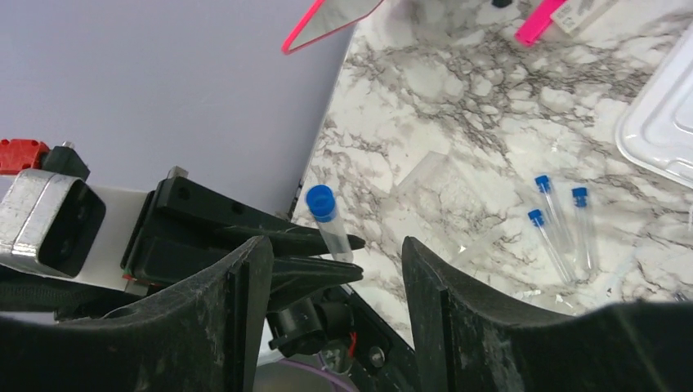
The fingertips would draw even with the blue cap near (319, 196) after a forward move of 0.021 m.
